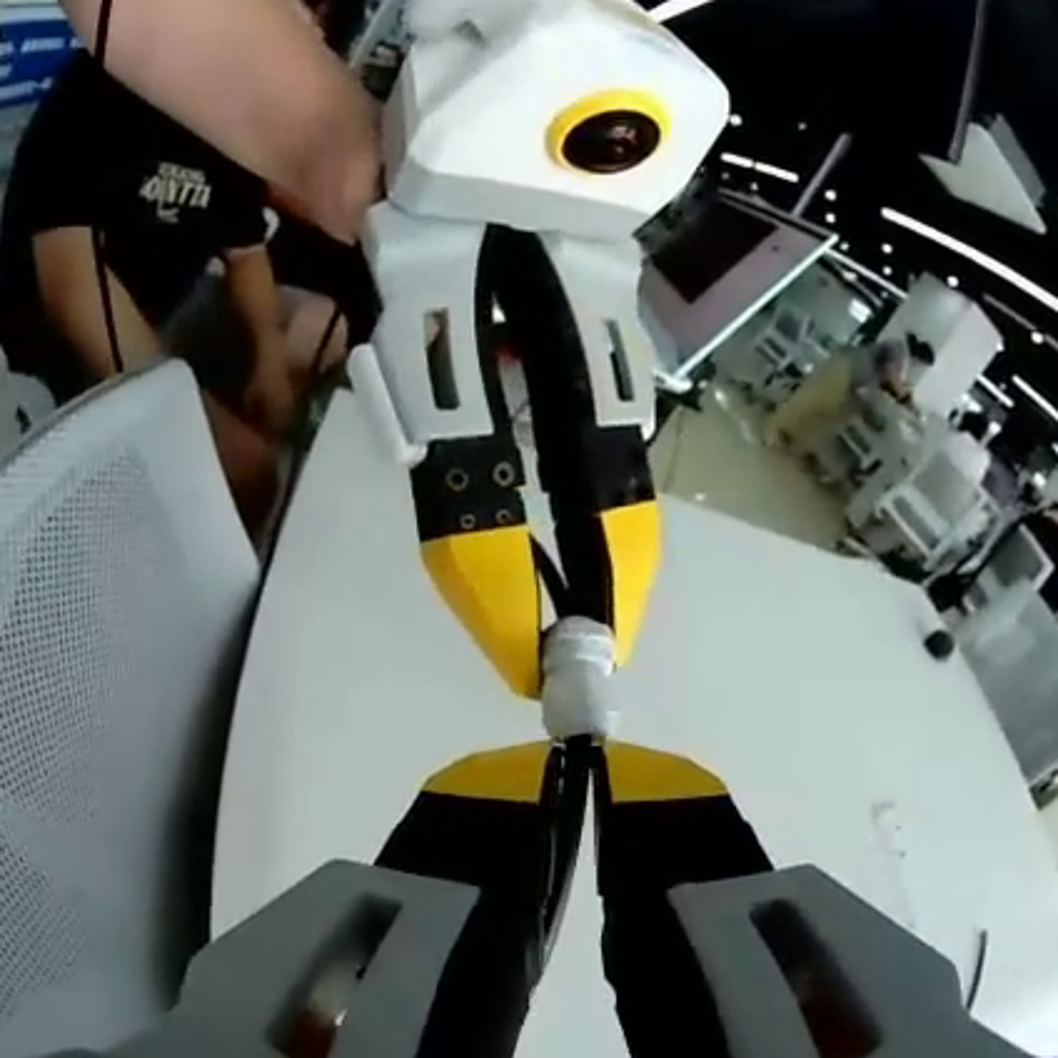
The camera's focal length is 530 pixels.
the gland breadth = 0.7 inches
lens-to-gland distance = 4.8 inches
